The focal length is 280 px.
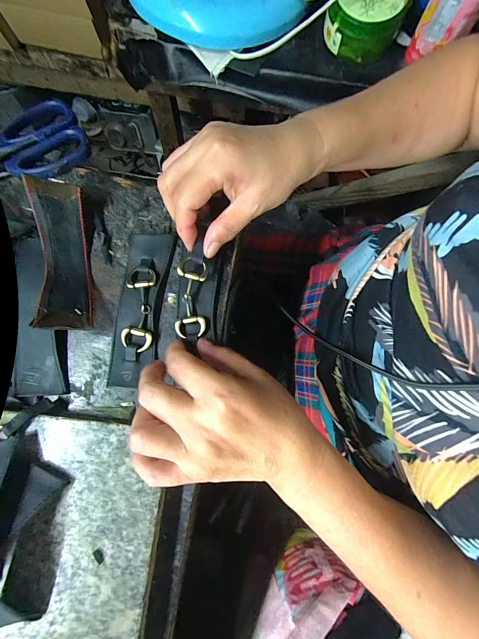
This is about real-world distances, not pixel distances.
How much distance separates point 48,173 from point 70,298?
5.18 inches

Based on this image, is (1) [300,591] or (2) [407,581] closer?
(2) [407,581]

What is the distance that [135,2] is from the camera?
399 millimetres

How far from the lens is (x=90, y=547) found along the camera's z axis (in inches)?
7.89

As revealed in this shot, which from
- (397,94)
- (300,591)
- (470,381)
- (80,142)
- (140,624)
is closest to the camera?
(470,381)

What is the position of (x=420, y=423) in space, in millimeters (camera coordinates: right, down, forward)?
(122, 70, 190)

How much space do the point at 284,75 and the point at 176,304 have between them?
413mm

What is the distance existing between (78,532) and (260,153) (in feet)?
0.976

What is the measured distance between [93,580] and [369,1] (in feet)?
2.201

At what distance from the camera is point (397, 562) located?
0.617ft

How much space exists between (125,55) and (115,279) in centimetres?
44.8

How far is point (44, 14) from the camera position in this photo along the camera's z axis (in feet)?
1.868

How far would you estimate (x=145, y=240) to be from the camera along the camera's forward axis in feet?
0.837

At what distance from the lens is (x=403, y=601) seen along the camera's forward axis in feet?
0.616

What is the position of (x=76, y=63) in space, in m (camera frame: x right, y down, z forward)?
(-0.383, -0.602, 0.662)

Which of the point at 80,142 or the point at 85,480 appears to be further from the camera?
the point at 80,142

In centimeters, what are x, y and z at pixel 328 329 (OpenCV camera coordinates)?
(9.2, 1.1, 29.2)

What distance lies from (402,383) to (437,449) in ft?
0.155

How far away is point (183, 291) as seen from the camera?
0.253m

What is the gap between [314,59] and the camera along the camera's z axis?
1.385 ft

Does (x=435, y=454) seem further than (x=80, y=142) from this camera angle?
No

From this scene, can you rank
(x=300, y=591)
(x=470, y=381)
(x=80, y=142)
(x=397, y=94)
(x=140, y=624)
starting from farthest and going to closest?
(x=300, y=591), (x=80, y=142), (x=397, y=94), (x=140, y=624), (x=470, y=381)

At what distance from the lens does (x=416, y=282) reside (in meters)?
0.207
